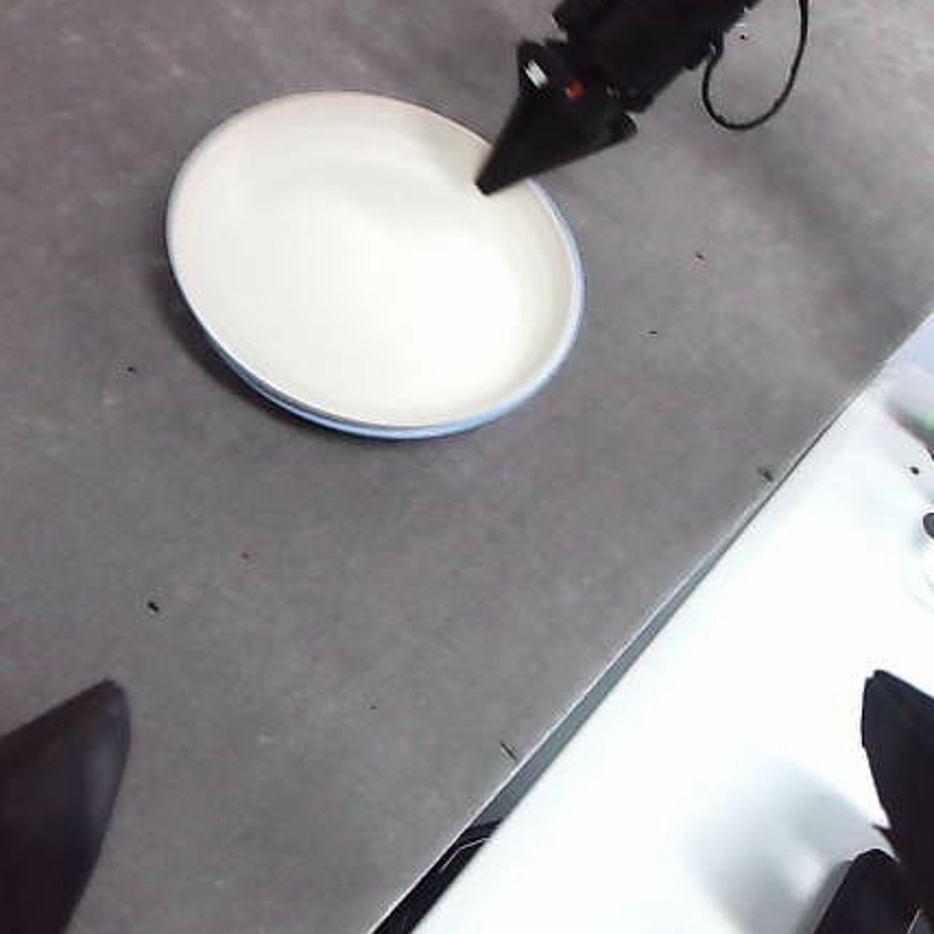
Sideways move to line up with the white plate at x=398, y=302, please. I need it in cm.
left by 5.5
In the approach direction, what's the distance between the fingertips and the white plate (cm)? Digits only.
42.1
